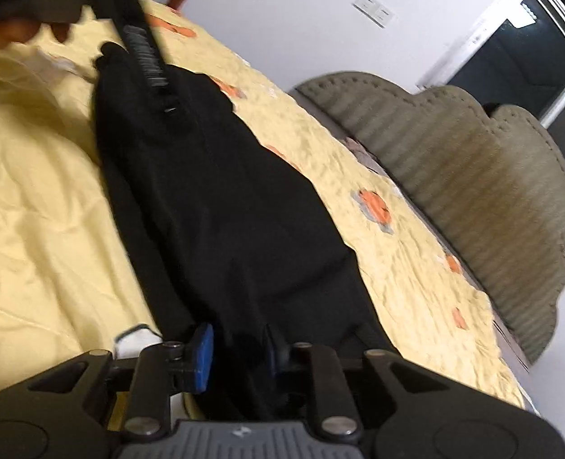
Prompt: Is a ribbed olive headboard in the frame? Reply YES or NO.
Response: YES

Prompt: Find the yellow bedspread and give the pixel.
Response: (5, 186)

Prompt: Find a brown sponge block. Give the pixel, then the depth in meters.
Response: This photo doesn't show any brown sponge block.

